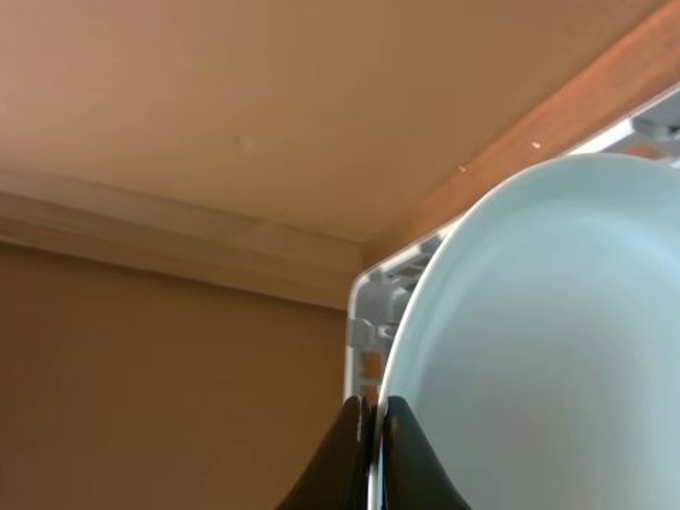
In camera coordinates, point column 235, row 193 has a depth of 62.3 cm.
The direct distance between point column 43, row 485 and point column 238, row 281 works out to 32.2 cm.
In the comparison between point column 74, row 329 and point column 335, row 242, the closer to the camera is point column 74, row 329.
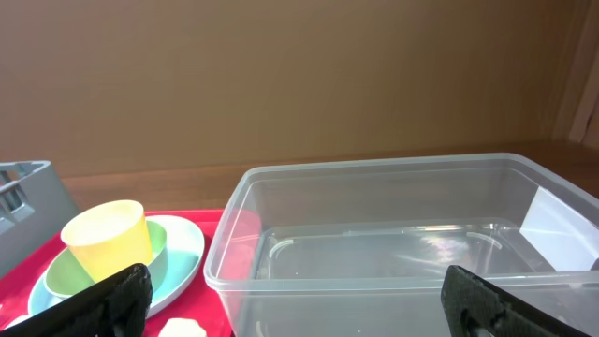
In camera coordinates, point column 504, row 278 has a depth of 18.8 cm.
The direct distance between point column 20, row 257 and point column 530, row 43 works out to 83.9 cm.
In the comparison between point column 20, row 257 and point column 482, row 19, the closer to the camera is point column 20, row 257.
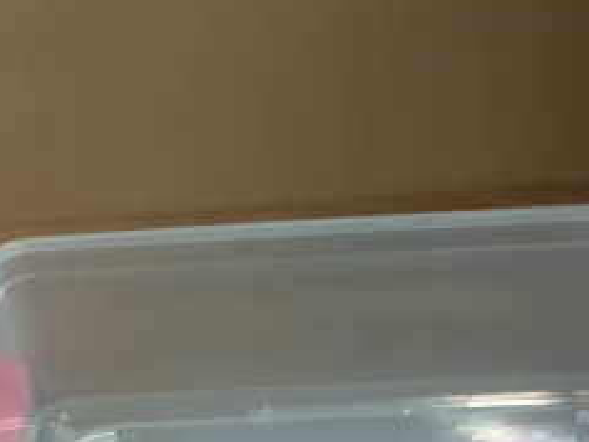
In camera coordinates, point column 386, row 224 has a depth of 36.0 cm.
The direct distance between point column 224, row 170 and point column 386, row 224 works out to 27.0 cm.
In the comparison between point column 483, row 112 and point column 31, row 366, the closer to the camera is point column 31, row 366.
